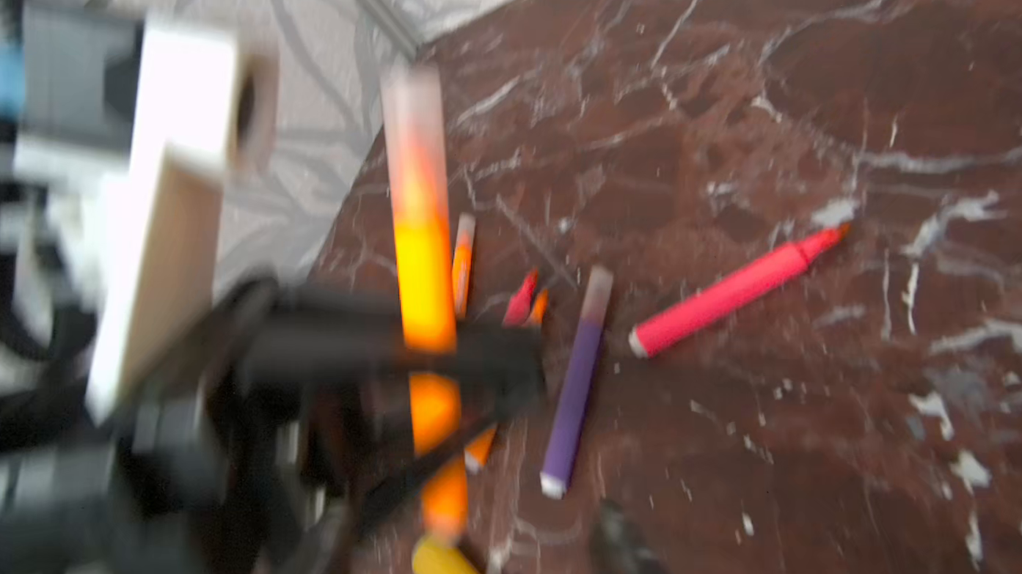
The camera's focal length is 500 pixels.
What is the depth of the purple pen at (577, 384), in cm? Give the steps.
Physical span ≈ 13.5 cm
Edge pixels: (550, 497), (606, 270)
Span in pixels = √((606 - 550)² + (497 - 270)²) = 234 px
Depth = focal length × physical span / span in pixels = 500 × 13.5 / 234 = 28.8 cm
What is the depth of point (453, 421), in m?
0.14
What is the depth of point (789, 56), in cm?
33.9
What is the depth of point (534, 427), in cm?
31.6
